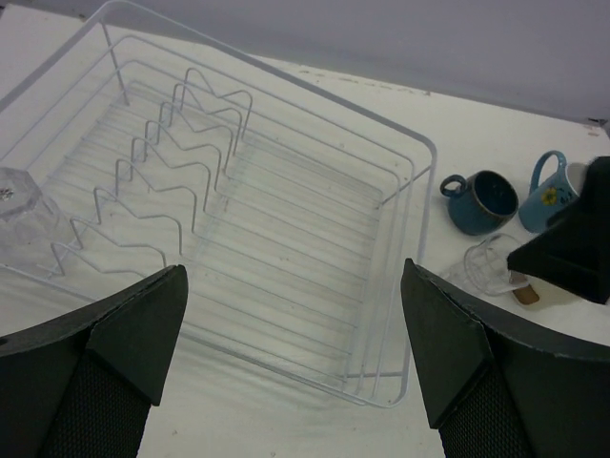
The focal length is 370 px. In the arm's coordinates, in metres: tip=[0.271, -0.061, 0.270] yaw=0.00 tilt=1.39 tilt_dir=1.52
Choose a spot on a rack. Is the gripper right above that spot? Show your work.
Rack: at (286, 219)
Going straight down, the gripper lands at: (227, 389)
Gap right in the picture ≈ 0.050 m
Gap up in the picture ≈ 0.198 m
Picture right, in the arm's axes = (cos(yaw), sin(yaw)) = (cos(0.00), sin(0.00)) = (1.000, 0.000)
Picture up, in the arm's axes = (-sin(yaw), cos(yaw)) = (0.000, 1.000)
Move = gap right × picture right + gap up × picture up = 0.050 × (1.000, 0.000) + 0.198 × (0.000, 1.000) = (0.050, 0.198) m
New position = tip + move = (0.271, -0.061) + (0.050, 0.198) = (0.321, 0.137) m
Distance to move = √(0.050² + 0.198²) = 0.204 m
Lined up (within 0.02 m)? 0.204 ≥ 0.02, so no
